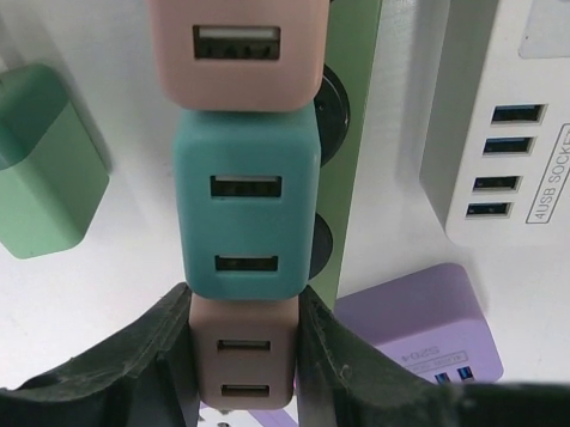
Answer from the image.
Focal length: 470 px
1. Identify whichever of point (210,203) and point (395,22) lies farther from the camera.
point (395,22)
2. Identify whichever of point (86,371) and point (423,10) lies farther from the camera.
point (423,10)
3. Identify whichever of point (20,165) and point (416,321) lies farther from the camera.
point (416,321)
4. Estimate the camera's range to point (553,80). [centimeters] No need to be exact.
12 centimeters
